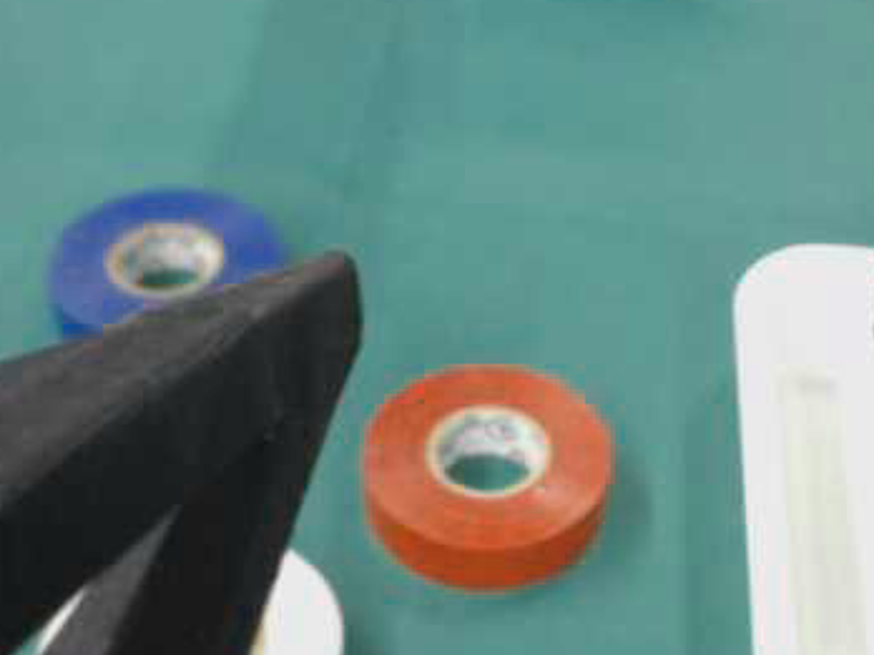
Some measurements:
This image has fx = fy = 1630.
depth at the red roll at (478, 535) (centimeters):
45
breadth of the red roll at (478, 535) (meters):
0.07
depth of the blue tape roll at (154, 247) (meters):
0.53
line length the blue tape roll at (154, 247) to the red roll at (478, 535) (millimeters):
160
